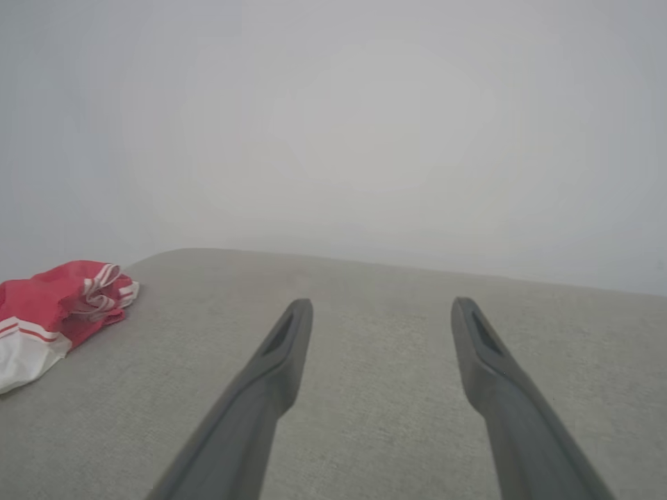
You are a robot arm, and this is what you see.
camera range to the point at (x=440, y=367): 29.1 cm.
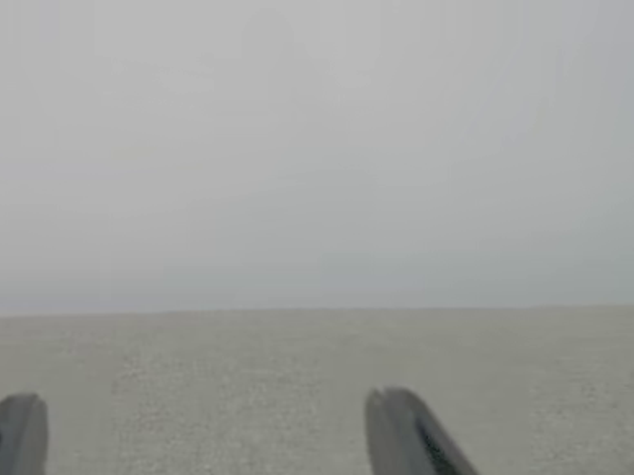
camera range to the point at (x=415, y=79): 58.5 cm.
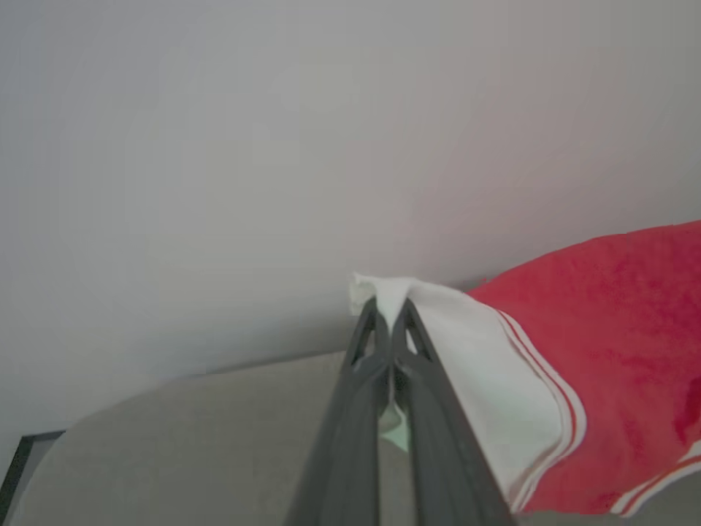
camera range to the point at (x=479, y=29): 23.4 cm.
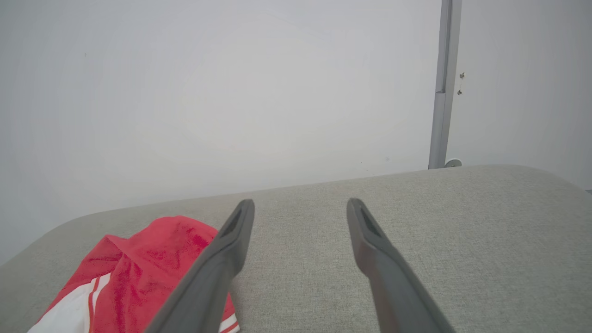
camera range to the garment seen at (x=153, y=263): 21.9 cm.
